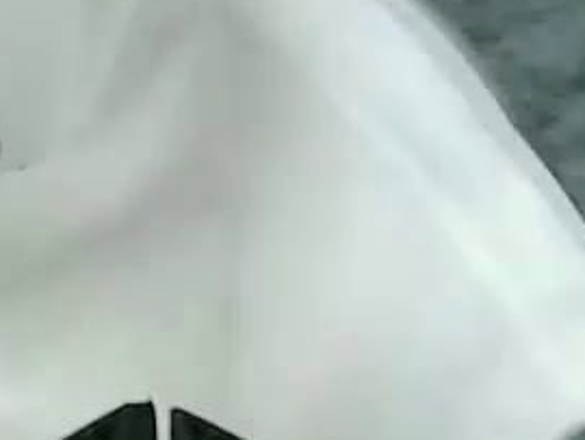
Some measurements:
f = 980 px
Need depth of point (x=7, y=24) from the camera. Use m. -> It's about 0.181 metres away.
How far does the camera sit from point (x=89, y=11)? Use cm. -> Its depth is about 18.1 centimetres.
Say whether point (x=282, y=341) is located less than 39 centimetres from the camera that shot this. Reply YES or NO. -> YES
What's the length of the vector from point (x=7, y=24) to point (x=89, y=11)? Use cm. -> Straight line: 1.6 centimetres.
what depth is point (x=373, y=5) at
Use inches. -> Maybe 7.1 inches.
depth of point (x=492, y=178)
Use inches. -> 6.9 inches, roughly.
